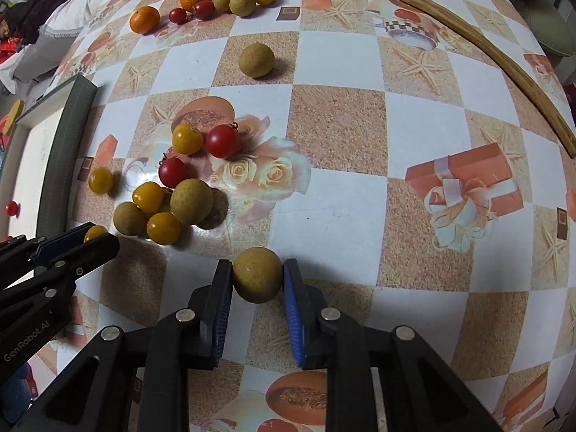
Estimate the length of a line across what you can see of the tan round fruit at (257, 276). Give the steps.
Physical size ≈ 2.7 cm
Edges: (256, 247), (258, 304)
Size in pixels = √((258 − 256)² + (304 − 247)²) = 57 px
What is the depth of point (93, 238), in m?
0.141
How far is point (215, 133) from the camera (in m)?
0.151
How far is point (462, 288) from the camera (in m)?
0.107
